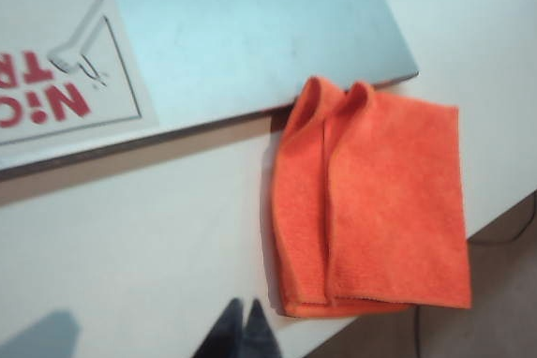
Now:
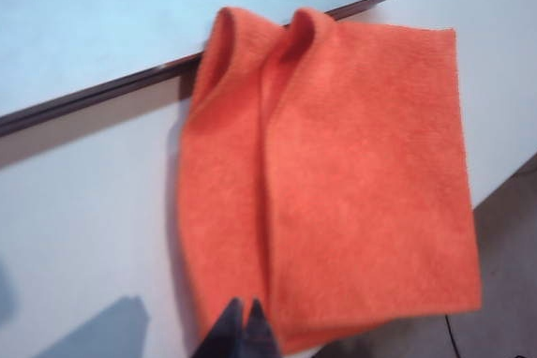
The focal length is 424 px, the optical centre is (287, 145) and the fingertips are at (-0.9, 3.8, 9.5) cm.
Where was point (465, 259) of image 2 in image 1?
[460, 270]
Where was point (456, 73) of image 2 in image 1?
[458, 138]
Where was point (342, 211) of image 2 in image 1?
[378, 221]
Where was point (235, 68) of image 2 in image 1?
[317, 116]
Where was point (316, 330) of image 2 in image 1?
[358, 299]
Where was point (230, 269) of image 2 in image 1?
[301, 249]
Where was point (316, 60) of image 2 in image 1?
[362, 117]
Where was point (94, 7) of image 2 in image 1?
[230, 66]
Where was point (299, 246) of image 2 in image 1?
[350, 239]
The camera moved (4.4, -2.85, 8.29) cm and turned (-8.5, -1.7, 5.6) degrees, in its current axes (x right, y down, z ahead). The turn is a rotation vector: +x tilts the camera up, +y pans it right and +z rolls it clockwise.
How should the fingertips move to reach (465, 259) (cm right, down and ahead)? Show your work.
In image 1: (460, 270)
Lens distortion: small
Corrected for the turn = (460, 270) rotated by (8.5, 1.7, -5.6) degrees = (478, 188)
Shift in y = 188 − 259 = -71 px
Pixels from centre = 188 − 145 = 43 px
Depth = (focal length × move down − pixels from centre × move ahead) ÷ shift = (424 × (-2.85) − 43 × 8.29) ÷ (-71) = (-1208.4 − 356.47) ÷ (-71) = -1564.87 ÷ (-71) = 22.0 cm
Right of the camera = (x − centre x) × depth ÷ focal length = (465 − 287) × 22.0 ÷ 424 = 9.2 cm
Down from the camera = (y − centre y) × depth ÷ focal length = (259 − 145) × 22.0 ÷ 424 = 5.9 cm
From the fingertips = (right, down, depth) − fingertips = (9.2, 5.9, 22.0) − (-0.9, 3.8, 9.5) = (10.1, 2.1, 12.5) cm
Is that point where the fingertips would close? no
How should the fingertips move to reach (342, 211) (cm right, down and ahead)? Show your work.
In image 1: (378, 221)
Lens distortion: small
Corrected for the turn = (378, 221) rotated by (8.5, 1.7, -5.6) degrees = (394, 148)
Shift in y = 148 − 211 = -63 px
Pixels from centre = 148 − 145 = 3 px
Depth = (focal length × move down − pixels from centre × move ahead) ÷ shift = (424 × (-2.85) − 3 × 8.29) ÷ (-63) = (-1208.4 − 24.87) ÷ (-63) = -1233.27 ÷ (-63) = 19.6 cm
Right of the camera = (x − centre x) × depth ÷ focal length = (342 − 287) × 19.6 ÷ 424 = 2.5 cm
Down from the camera = (y − centre y) × depth ÷ focal length = (211 − 145) × 19.6 ÷ 424 = 3.1 cm
From the fingertips = (right, down, depth) − fingertips = (2.5, 3.1, 19.6) − (-0.9, 3.8, 9.5) = (3.4, -0.7, 10.1) cm
Is that point where the fingertips would close? no
